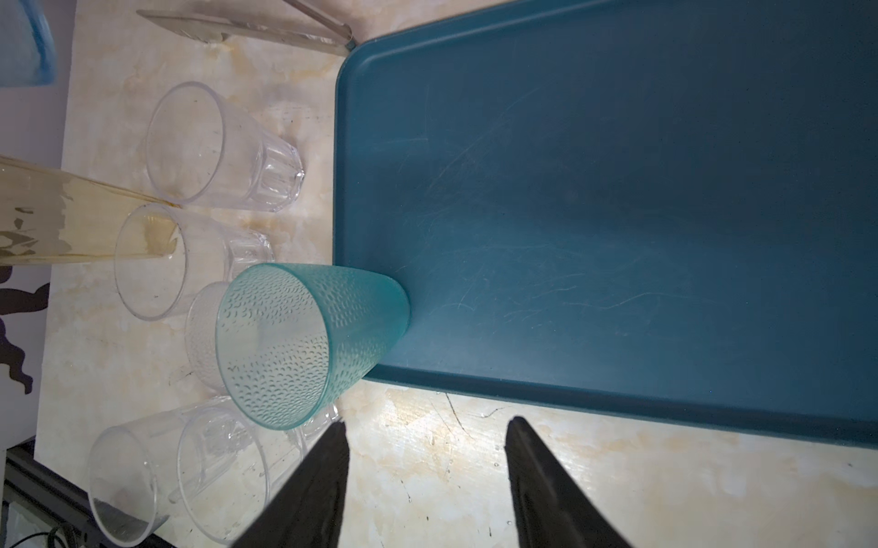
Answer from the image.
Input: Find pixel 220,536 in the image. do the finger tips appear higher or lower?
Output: higher
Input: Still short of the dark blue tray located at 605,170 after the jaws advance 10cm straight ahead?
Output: yes
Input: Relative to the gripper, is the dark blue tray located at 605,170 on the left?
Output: no
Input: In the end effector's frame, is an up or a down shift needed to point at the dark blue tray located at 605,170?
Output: up
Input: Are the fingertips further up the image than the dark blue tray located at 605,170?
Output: no
